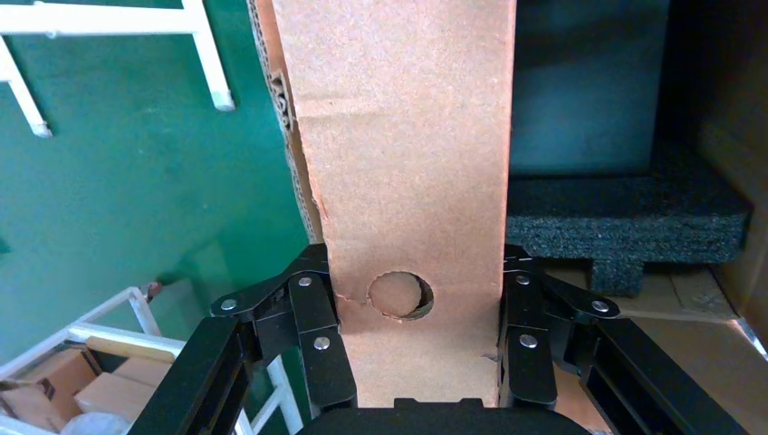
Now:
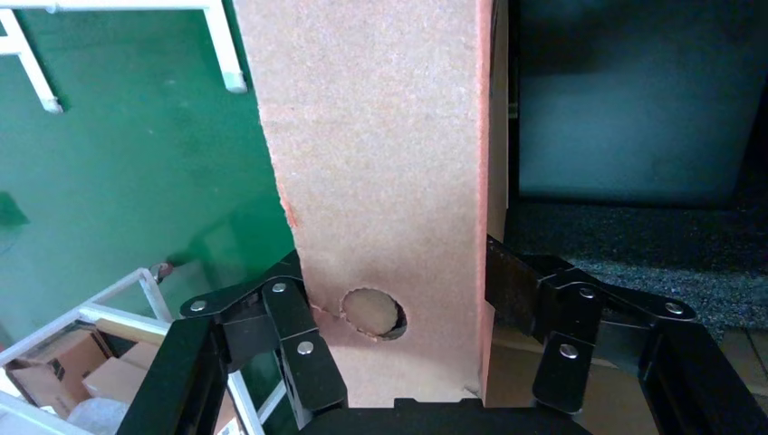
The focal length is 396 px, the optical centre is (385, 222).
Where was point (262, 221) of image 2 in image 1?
[250, 234]
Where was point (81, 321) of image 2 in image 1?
[70, 341]
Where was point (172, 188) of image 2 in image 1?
[161, 206]
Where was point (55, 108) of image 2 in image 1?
[45, 132]
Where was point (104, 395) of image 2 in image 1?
[97, 409]
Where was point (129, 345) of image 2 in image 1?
[121, 361]
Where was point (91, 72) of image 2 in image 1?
[80, 97]
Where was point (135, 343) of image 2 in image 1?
[126, 358]
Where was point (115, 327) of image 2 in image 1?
[106, 344]
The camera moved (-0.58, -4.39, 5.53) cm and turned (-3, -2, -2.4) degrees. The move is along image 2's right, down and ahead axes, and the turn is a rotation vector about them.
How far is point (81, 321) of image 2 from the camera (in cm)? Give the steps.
In image 1: (70, 341)
Lens distortion: small
With the camera's turn undone = (70, 341) rotated by (3, 2, 2.4) degrees = (92, 304)
Disparity in y = 304 - 321 = -17 px
Pixels from centre = 304 - 222 = 82 px
Depth = (focal length × move down - pixels from centre × move ahead) / disparity = (396 × (-4.39) - 82 × 5.53) / (-17) = (-1738.44 - 453.46) / (-17) = -2191.9 / (-17) = 128.9 cm
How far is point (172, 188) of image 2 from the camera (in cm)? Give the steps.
In image 1: (161, 206)
Lens distortion: small
With the camera's turn undone = (161, 206) rotated by (3, 2, 2.4) degrees = (179, 177)
Disparity in y = 177 - 188 = -11 px
Pixels from centre = 177 - 222 = -45 px
Depth = (focal length × move down - pixels from centre × move ahead) / disparity = (396 × (-4.39) - (-45) × 5.53) / (-11) = (-1738.44 - (-248.85)) / (-11) = -1489.59 / (-11) = 135.4 cm
